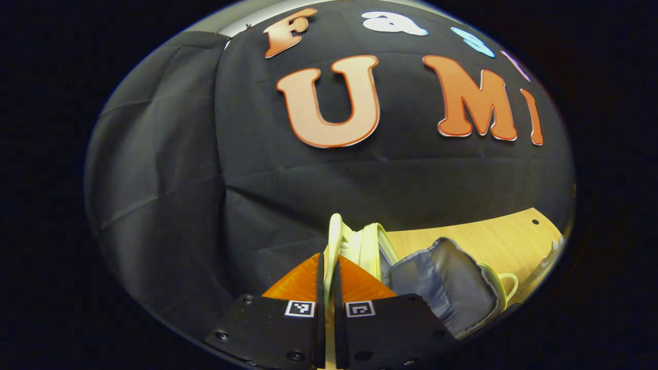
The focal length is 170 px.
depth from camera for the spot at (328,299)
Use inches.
About 3.6in.

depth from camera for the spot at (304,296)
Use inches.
About 3.3in.

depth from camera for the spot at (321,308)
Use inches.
About 3.0in.

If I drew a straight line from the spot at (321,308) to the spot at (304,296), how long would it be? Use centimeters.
About 1.4cm.

